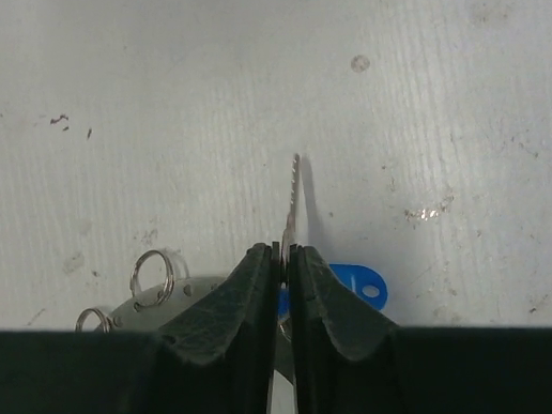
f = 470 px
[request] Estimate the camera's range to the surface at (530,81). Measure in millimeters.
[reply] 162 millimeters
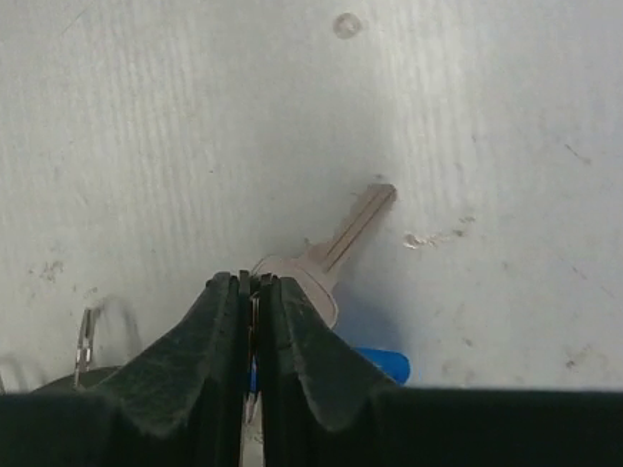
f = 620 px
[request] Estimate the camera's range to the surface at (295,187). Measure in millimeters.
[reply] 171 millimeters
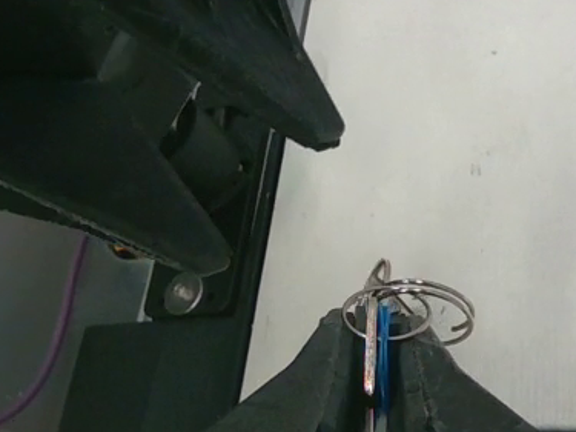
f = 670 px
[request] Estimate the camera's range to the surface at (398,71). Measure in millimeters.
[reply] 450 millimeters
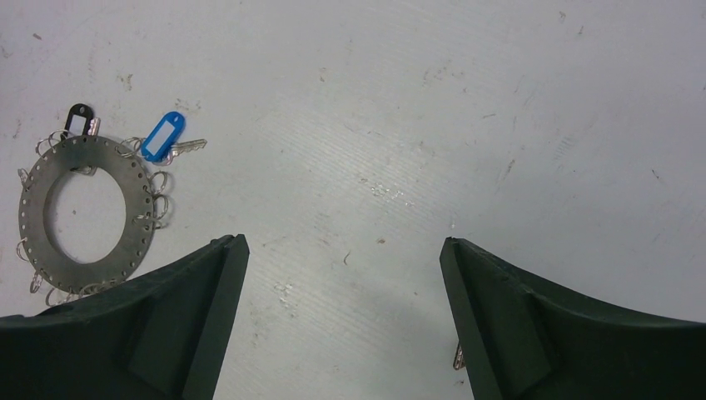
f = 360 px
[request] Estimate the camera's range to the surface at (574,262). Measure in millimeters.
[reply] 229 millimeters
